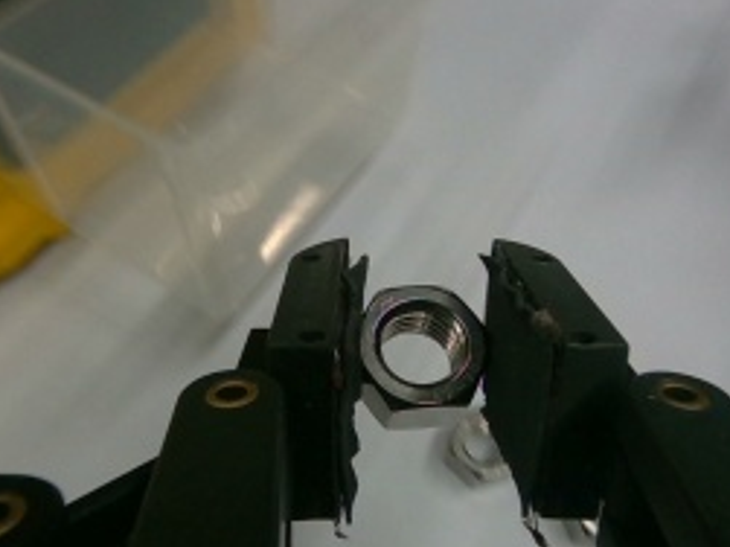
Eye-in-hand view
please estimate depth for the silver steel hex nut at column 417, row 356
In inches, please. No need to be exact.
8 in.

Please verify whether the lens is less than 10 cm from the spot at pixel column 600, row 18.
No.

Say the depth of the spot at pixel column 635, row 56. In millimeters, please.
303 mm.

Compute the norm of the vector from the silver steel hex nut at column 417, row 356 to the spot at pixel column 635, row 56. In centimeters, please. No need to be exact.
19 cm.

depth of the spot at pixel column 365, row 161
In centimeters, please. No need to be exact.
26 cm.

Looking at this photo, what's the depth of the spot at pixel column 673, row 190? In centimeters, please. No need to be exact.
26 cm.

